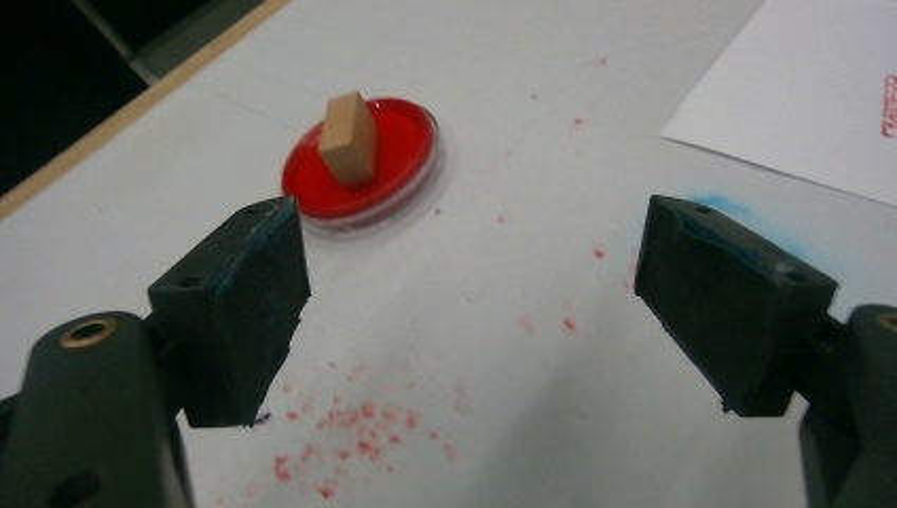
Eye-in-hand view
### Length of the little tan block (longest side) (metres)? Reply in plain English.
Based on the photo, the length of the little tan block is estimated at 0.039 metres.

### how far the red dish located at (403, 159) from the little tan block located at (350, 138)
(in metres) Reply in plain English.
The distance from the red dish to the little tan block is 0.028 metres.

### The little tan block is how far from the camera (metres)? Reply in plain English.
From where the picture was taken, the little tan block is about 0.178 metres away.

